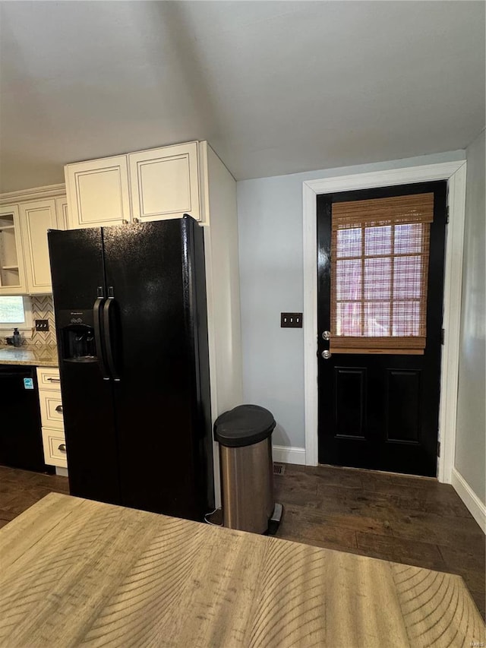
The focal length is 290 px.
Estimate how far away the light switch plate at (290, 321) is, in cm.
237.3
